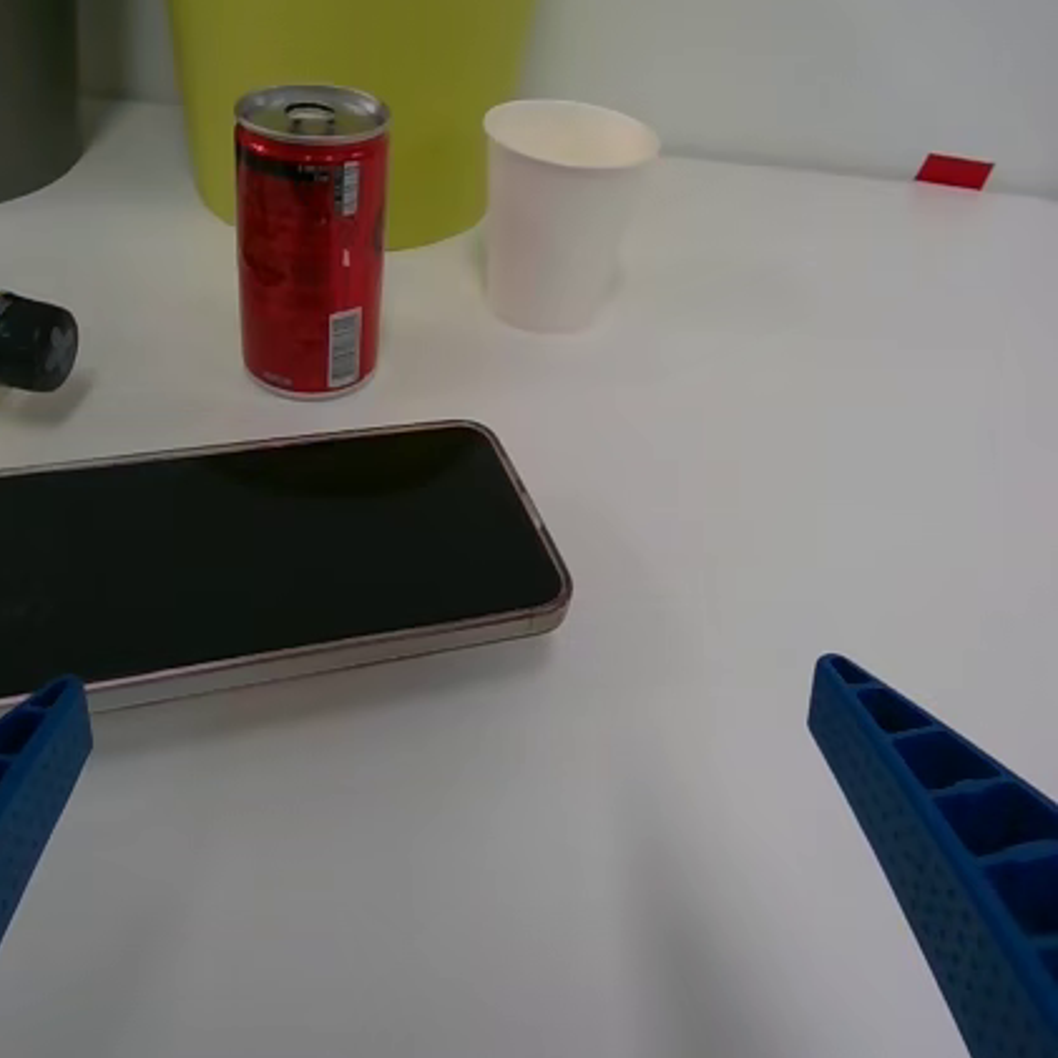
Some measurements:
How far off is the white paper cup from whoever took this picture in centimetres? Roughly 38.3 centimetres.
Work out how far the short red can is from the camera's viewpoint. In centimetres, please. The camera is 32.0 centimetres from the short red can.
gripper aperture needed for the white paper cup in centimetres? It's about 5.6 centimetres across.
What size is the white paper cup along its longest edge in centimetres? 9.9 centimetres.
